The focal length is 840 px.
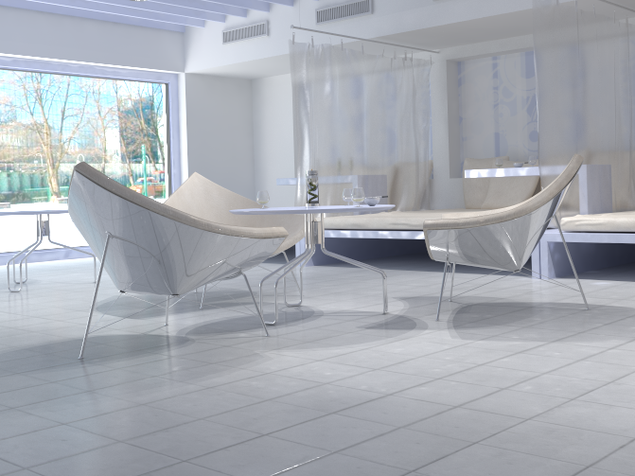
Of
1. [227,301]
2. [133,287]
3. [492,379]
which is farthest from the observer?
[227,301]

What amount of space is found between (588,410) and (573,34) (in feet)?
13.4

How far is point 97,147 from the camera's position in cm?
1076

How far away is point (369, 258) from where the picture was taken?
7467mm

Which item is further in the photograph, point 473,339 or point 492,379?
point 473,339

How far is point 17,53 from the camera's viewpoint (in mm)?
8113

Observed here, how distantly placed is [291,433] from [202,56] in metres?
7.62

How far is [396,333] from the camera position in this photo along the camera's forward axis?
358 cm

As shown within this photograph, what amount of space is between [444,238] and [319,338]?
74cm

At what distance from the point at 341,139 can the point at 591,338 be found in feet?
14.0

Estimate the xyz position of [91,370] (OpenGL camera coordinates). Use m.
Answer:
(-0.80, -0.47, -3.08)

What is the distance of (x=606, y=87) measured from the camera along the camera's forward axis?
6.09 m

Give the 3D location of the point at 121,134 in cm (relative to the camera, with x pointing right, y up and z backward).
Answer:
(-254, 134, -1101)

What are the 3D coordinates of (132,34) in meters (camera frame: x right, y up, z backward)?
(-1.98, 2.18, -9.01)

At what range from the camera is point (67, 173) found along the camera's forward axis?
10.5m

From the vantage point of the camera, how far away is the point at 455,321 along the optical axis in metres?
3.84

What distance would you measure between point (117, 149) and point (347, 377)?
28.7ft

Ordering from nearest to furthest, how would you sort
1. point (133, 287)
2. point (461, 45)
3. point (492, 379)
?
1. point (492, 379)
2. point (133, 287)
3. point (461, 45)

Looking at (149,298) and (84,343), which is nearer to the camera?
(84,343)

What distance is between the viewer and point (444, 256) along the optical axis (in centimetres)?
394

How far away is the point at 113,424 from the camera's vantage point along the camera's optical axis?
234 cm

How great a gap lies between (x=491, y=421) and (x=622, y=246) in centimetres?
438

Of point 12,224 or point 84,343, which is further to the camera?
point 12,224
